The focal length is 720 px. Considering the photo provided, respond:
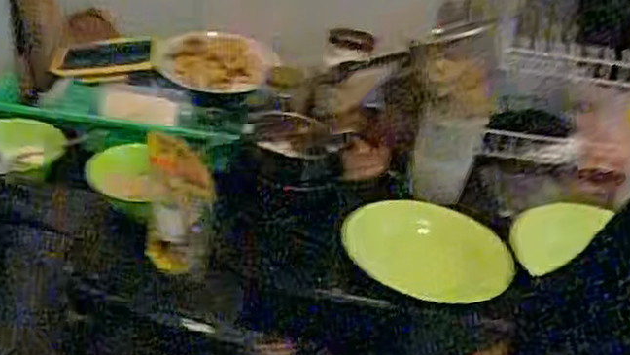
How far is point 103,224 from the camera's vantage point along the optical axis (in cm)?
87.5

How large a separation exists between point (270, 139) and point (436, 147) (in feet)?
0.856

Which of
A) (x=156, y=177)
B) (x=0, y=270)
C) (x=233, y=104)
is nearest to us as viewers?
(x=0, y=270)

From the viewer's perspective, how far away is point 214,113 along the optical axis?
1.147m

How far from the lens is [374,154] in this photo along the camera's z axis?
113.9cm

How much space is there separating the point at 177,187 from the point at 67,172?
0.187 metres

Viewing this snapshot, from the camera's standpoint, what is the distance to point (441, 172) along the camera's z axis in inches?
46.63

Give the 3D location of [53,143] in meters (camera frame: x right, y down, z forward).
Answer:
(-0.405, -0.052, 1.074)

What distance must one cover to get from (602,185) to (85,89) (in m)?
0.850

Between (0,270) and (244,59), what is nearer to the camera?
(0,270)

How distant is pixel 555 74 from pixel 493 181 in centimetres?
18.8

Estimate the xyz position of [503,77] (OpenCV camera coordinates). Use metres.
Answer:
(0.277, -0.151, 1.136)

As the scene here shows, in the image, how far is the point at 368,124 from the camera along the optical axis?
1.111 meters

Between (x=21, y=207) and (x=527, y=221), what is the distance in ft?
2.384

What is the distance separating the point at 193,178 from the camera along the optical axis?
1.026 m

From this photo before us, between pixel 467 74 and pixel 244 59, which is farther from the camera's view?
pixel 244 59

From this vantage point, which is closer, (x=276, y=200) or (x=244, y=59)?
(x=276, y=200)

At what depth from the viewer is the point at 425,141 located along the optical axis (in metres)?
1.154

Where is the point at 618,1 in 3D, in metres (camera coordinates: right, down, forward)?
(0.445, -0.263, 1.148)

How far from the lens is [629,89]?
1167 mm

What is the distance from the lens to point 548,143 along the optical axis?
1.194 metres

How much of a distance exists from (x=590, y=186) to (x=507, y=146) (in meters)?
0.148

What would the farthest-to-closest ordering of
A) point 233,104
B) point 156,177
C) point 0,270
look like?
1. point 233,104
2. point 156,177
3. point 0,270
